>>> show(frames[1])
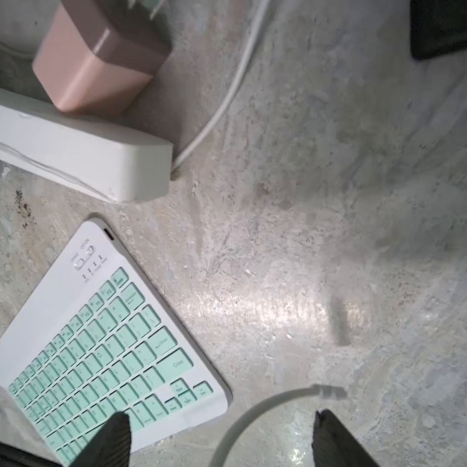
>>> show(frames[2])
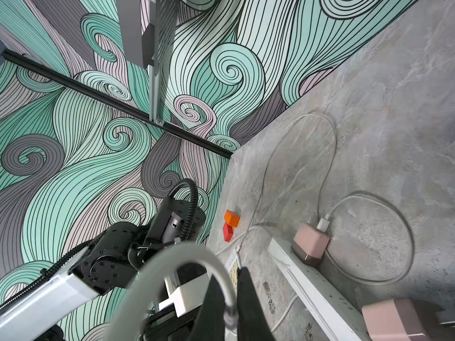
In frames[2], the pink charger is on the right.
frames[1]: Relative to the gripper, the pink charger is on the left.
